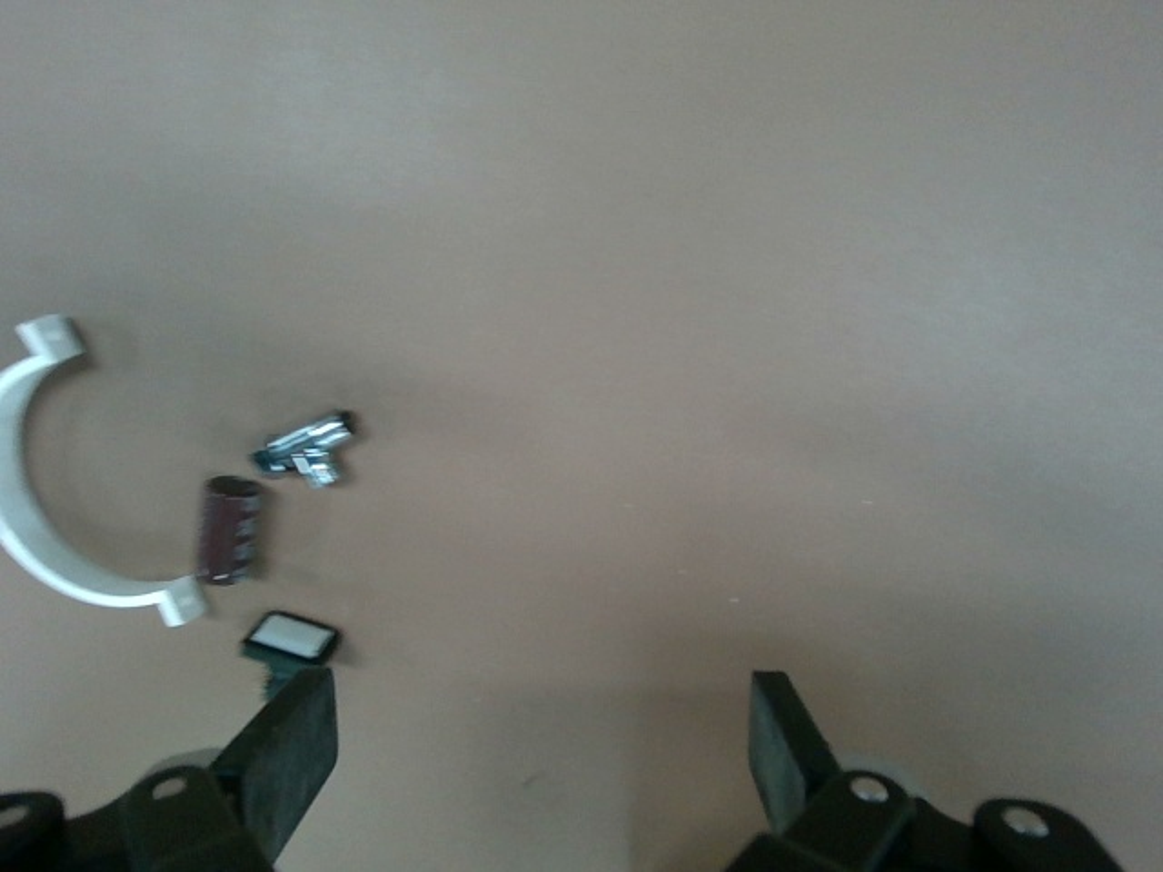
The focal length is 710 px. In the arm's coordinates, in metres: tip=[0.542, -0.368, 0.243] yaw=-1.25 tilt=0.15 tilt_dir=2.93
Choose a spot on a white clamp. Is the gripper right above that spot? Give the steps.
White clamp: pixel (49, 336)
Spot straight below the gripper: (602, 457)
Gap right in the image ≈ -0.319 m
Gap up in the image ≈ 0.073 m
Image right, in the arm's axes = (cos(yaw), sin(yaw)) = (cos(-1.25), sin(-1.25)) = (0.315, -0.949)
Image up, in the arm's axes = (-sin(yaw), cos(yaw)) = (0.949, 0.315)
Move = gap right · image right + gap up · image up = -0.319 · (0.315, -0.949) + 0.073 · (0.949, 0.315) = (-0.031, 0.326) m
Target = tip + move = (0.542, -0.368) + (-0.031, 0.326) = (0.511, -0.042) m
Length of the move = √((-0.031)² + 0.326²) = 0.327 m
Lined up (within 0.02 m)? 0.327 ≥ 0.02, so no
